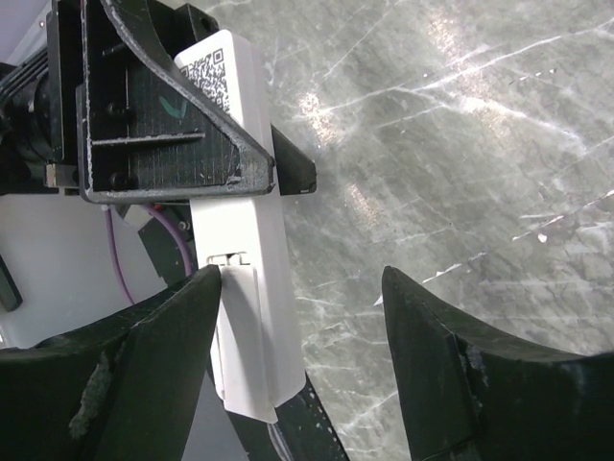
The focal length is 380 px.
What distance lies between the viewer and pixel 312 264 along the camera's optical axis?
15.01 inches

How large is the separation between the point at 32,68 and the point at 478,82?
0.305 metres

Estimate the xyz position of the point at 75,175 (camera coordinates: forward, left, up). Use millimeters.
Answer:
(161, 102, 23)

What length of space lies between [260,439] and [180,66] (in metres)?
0.400

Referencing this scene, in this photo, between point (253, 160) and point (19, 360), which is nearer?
point (19, 360)

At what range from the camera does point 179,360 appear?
0.340 ft

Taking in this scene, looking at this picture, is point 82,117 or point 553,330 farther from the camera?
point 553,330

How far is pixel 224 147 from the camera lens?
14.0cm

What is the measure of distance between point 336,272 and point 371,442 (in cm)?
17.1

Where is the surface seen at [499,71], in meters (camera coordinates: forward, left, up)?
(0.299, -0.148, 0.126)

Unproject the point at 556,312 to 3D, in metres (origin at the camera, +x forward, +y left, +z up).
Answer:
(0.296, -0.192, -0.066)

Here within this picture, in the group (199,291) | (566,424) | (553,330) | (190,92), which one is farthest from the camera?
(553,330)

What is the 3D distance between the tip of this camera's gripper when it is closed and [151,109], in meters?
0.094

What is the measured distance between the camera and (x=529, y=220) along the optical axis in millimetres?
299

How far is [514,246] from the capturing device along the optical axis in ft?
1.000

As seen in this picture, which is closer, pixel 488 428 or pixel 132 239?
pixel 488 428

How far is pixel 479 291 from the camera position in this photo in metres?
0.319

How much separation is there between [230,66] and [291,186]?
0.052 meters

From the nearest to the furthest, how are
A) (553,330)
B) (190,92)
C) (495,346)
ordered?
(495,346)
(190,92)
(553,330)

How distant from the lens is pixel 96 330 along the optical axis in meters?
0.083

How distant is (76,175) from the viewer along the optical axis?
16.1cm

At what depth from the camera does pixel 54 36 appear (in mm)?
161

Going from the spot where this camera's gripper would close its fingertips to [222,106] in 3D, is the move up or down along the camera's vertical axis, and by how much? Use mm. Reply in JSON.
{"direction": "up", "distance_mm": 67}

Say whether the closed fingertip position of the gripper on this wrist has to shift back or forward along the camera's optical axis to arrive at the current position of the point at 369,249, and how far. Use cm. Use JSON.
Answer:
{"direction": "forward", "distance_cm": 20.6}

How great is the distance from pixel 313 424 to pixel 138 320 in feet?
1.172

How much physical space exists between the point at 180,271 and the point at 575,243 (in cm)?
39.4

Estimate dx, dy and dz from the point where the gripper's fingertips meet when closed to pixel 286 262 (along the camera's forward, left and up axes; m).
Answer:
(0.008, 0.006, 0.004)
